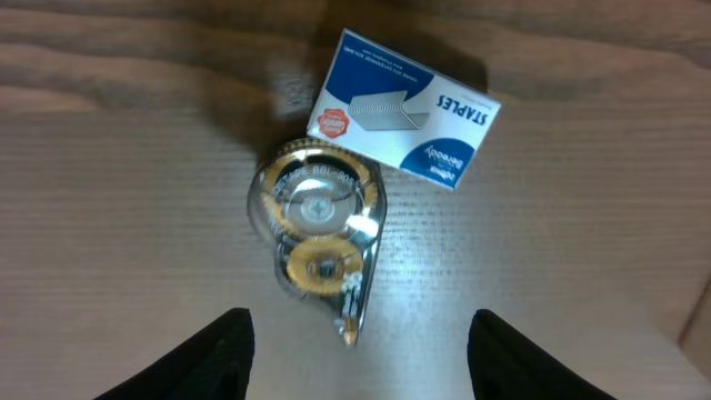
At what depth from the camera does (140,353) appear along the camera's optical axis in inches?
6.90

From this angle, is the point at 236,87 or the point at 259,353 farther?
the point at 259,353

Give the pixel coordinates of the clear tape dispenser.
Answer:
(319, 240)

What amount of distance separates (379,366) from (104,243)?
0.139 metres

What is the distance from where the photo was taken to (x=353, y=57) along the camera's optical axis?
3.86 inches

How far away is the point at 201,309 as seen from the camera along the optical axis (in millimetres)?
162

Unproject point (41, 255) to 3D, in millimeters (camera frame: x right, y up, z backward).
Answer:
(-127, -22, -143)

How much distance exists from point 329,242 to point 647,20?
0.124 metres

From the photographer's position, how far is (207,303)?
0.526ft

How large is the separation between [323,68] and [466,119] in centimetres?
4.6

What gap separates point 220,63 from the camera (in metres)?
0.110

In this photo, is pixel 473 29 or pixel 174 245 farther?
pixel 174 245

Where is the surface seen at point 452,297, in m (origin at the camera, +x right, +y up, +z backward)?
(0.044, -0.044, -0.166)

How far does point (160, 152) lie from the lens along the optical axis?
0.406 ft

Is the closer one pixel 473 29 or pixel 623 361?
pixel 473 29

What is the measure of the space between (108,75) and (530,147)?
0.142 m

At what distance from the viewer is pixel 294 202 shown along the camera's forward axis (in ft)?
0.396

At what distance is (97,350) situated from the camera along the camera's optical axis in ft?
0.565
